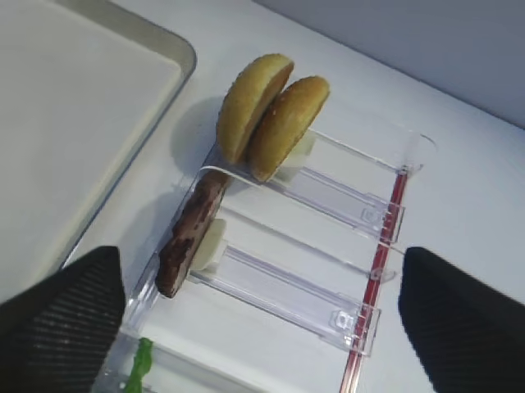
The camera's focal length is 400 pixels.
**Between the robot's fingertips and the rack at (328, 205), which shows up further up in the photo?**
The rack at (328, 205) is further up in the photo.

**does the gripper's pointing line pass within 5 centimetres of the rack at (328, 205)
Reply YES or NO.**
NO

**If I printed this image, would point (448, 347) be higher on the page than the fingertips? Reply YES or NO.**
NO.

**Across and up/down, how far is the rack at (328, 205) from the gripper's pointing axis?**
It's 6.0 centimetres to the right and 7.9 centimetres down in the gripper's frame.

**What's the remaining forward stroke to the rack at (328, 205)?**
Estimated 23.3 centimetres.

